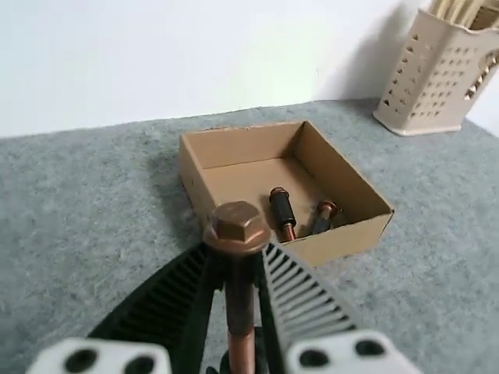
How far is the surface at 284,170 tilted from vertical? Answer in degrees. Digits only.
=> 89
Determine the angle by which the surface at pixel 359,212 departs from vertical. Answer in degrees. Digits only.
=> 0
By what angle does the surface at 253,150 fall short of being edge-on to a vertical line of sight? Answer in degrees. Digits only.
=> 7
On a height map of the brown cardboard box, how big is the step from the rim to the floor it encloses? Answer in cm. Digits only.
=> 4.7
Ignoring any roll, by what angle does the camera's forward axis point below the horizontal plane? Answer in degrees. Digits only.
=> 41
